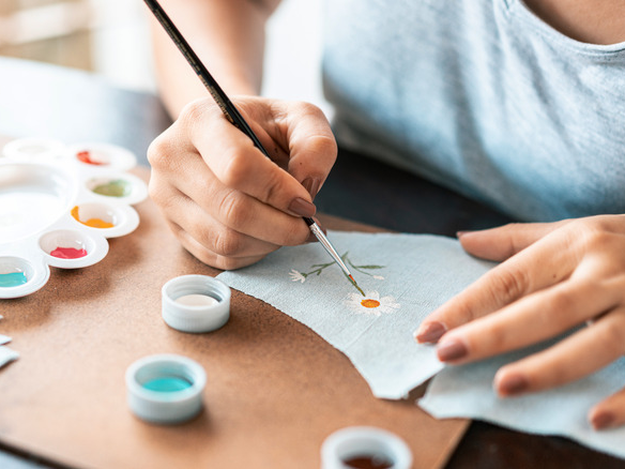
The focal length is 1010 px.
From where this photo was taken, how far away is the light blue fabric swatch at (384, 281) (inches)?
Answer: Roughly 20.1 in.
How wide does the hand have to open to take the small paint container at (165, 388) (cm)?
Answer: Roughly 3.1 cm.
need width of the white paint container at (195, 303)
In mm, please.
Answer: Roughly 32 mm.
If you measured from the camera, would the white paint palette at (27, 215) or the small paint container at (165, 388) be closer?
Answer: The small paint container.
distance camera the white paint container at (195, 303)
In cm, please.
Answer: Roughly 47.2 cm.
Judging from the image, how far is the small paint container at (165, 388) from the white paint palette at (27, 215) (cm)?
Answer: Roughly 15.9 cm.
